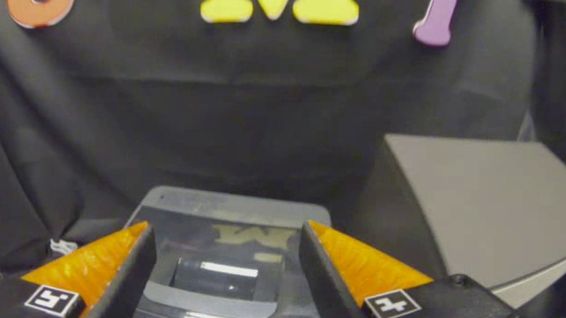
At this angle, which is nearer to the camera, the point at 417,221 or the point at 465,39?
the point at 417,221

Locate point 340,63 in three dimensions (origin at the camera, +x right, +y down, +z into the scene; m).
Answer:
(0.138, -0.244, 0.640)

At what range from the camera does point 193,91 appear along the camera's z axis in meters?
0.66

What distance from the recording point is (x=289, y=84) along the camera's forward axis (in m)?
0.67

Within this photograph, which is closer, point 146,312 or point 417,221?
point 417,221

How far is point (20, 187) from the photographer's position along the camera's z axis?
2.428ft

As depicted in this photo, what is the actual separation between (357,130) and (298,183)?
9.57 inches

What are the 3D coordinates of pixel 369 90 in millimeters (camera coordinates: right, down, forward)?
(217, -183, 689)

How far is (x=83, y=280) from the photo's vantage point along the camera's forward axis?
8.4cm

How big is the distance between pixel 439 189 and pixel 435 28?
0.50 m

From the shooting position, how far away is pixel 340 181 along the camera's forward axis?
856 millimetres

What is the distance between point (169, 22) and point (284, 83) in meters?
0.31

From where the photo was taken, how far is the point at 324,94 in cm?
68.7

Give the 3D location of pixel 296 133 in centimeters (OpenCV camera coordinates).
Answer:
(3.4, -7.3, 75.2)

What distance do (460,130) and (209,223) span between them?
732 mm

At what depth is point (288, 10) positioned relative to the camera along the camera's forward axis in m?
0.55

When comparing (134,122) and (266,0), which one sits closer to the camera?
(266,0)

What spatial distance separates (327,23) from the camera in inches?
22.74

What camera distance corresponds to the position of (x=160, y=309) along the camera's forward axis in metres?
0.40

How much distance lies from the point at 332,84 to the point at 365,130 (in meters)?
0.18

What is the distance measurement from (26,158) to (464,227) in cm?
116.1

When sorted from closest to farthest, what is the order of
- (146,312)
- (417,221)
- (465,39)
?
(417,221) < (146,312) < (465,39)

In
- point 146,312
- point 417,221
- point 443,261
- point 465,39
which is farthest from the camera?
point 465,39
